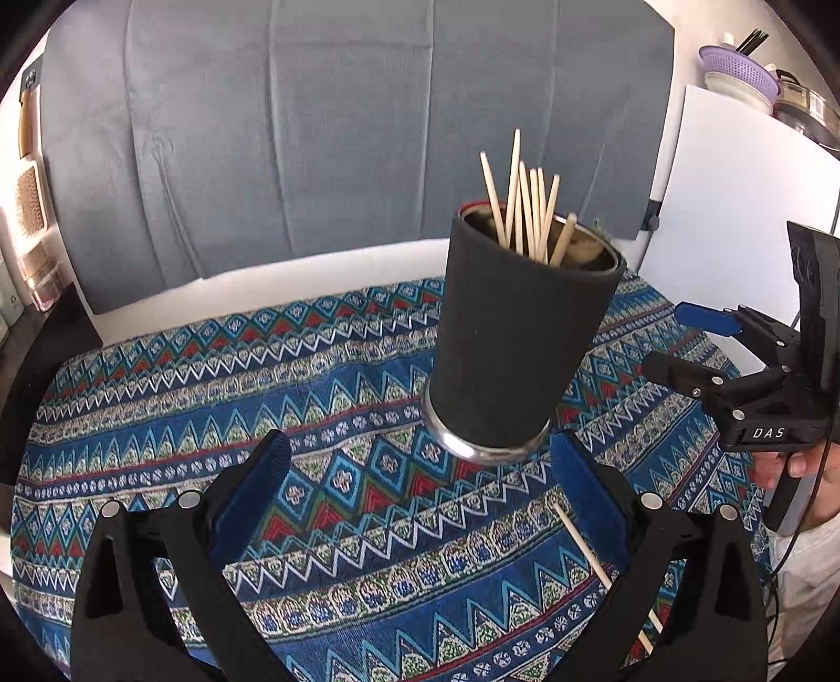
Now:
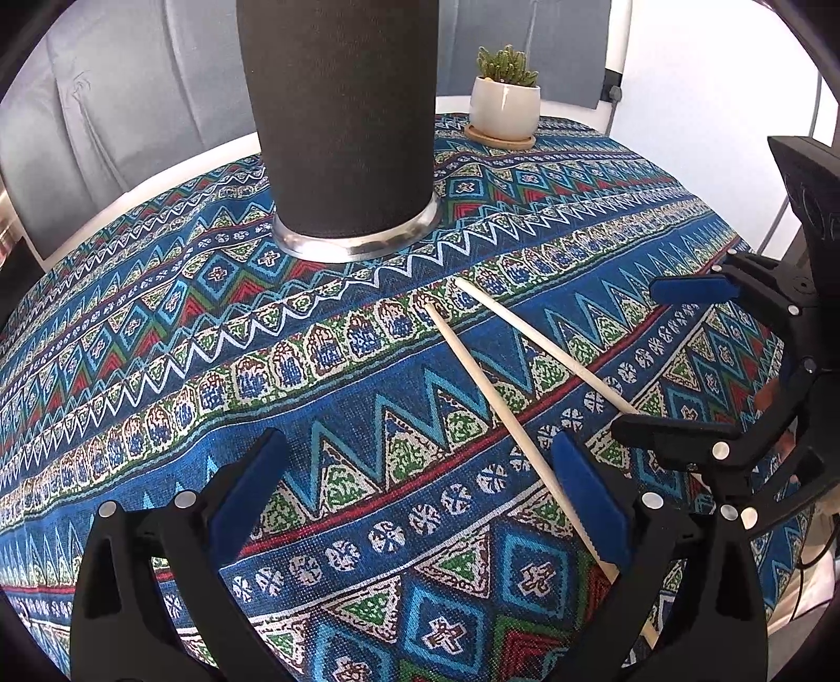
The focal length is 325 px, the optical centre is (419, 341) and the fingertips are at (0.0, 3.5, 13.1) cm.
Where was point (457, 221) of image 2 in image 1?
[564, 427]
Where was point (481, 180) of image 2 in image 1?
[576, 381]
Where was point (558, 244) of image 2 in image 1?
[625, 441]
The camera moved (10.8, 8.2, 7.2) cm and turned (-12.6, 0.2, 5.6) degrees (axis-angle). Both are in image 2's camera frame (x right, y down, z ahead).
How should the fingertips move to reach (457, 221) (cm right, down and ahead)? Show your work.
Same point in image 1: (564, 427)
Lens distortion: too large to triangulate
Depth by eye ≈ 19.8 cm
Right of the camera ≈ 2.4 cm
Down from the camera ≈ -7.7 cm
Offset = (right, down, depth) - fingertips = (2.4, -7.7, 19.8) - (0.0, 3.5, 13.1) = (2.4, -11.2, 6.7) cm
If I closed now, would that point be between the fingertips? no
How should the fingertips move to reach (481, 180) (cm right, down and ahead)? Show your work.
Same point in image 1: (576, 381)
Lens distortion: too large to triangulate
Depth by eye ≈ 22.2 cm
Right of the camera ≈ 4.7 cm
Down from the camera ≈ -12.3 cm
Offset = (right, down, depth) - fingertips = (4.7, -12.3, 22.2) - (0.0, 3.5, 13.1) = (4.7, -15.8, 9.1) cm
If I closed now, would that point be between the fingertips? no
